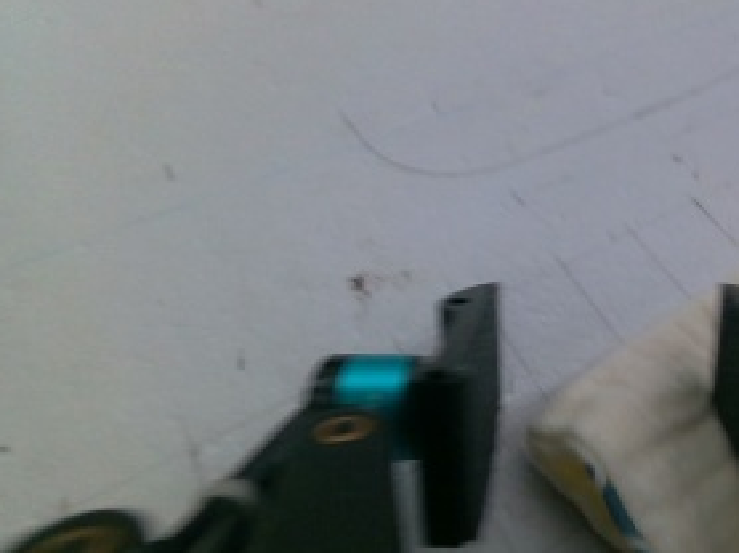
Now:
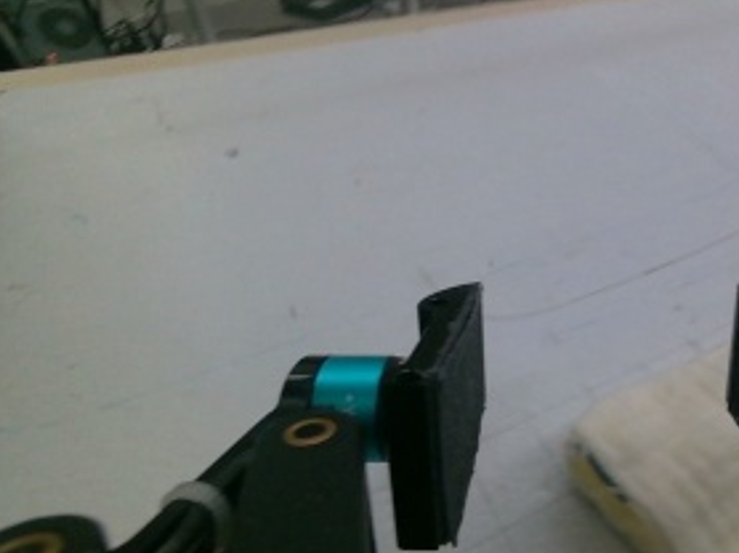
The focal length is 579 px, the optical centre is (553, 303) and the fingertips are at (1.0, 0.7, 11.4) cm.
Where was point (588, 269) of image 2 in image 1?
[562, 112]
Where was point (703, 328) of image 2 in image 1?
[709, 183]
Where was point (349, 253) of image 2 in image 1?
[249, 96]
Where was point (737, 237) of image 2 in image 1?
out of view
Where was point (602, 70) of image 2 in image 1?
out of view
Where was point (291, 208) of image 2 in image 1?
[169, 38]
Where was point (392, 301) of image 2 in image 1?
[306, 156]
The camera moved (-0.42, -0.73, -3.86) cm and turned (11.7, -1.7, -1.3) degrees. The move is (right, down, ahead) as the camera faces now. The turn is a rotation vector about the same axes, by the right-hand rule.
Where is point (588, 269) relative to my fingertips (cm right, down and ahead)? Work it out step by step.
Match in image 1: (562, 112)
Lens distortion: small
Without the rotation = (562, 112) rotated by (-11.7, 1.7, 1.3) degrees = (581, 237)
Shift in y = 237 - 269 = -32 px
Pixels from centre = 237 - 303 = -66 px
Depth = (focal length * move down - pixels from centre * move ahead) / shift = (579 * (-0.73) - (-66) * (-3.86)) / (-32) = (-422.67 - 254.76) / (-32) = -677.43 / (-32) = 21.2 cm
Right of the camera = (x - centre x) * depth / focal length = (588 - 553) * 21.2 / 579 = 1.3 cm
Down from the camera = (y - centre y) * depth / focal length = (269 - 303) * 21.2 / 579 = -1.2 cm
From the fingertips = (right, down, depth) - fingertips = (1.3, -1.2, 21.2) - (1.0, 0.7, 11.4) = (0.3, -1.9, 9.8) cm
Would the fingertips close on that exact spot? no
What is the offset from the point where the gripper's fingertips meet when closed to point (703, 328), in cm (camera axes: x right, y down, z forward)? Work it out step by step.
Match in image 1: (709, 183)
Lens distortion: small
Without the rotation = (709, 183) rotated by (-11.7, 1.7, 1.3) degrees = (726, 306)
Shift in x = 726 - 703 = 23 px
Pixels from centre = 726 - 553 = 173 px
Depth = (focal length * move right - pixels from centre * move ahead) / shift = (579 * (-0.42) - 173 * (-3.86)) / 23 = (-243.18 - (-667.78)) / 23 = 424.6 / 23 = 18.5 cm
Right of the camera = (x - centre x) * depth / focal length = (703 - 553) * 18.5 / 579 = 4.8 cm
Down from the camera = (y - centre y) * depth / focal length = (328 - 303) * 18.5 / 579 = 0.8 cm
From the fingertips = (right, down, depth) - fingertips = (4.8, 0.8, 18.5) - (1.0, 0.7, 11.4) = (3.8, 0.1, 7.1) cm
Would the fingertips close on that exact spot? no
